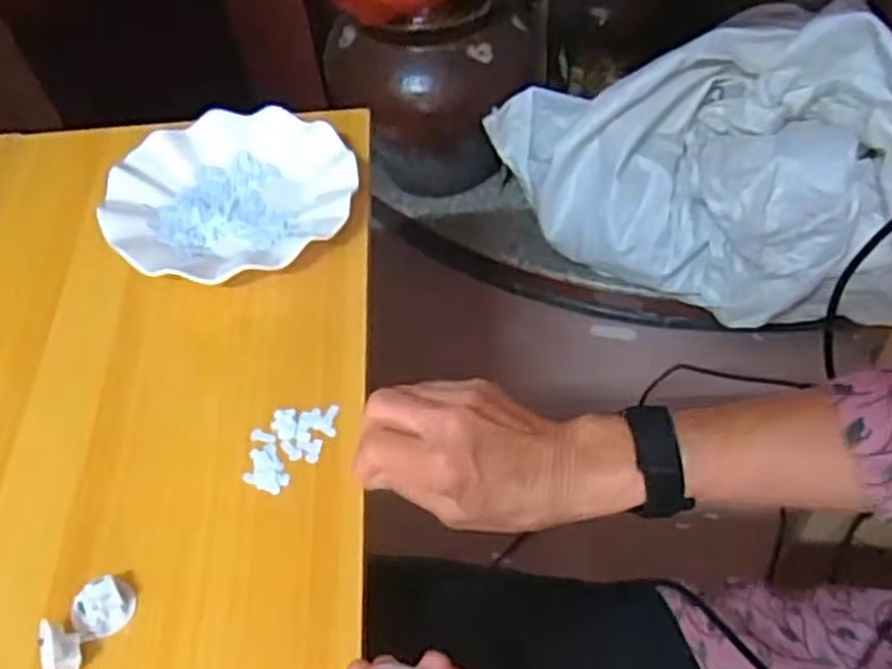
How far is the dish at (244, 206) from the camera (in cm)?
61.2
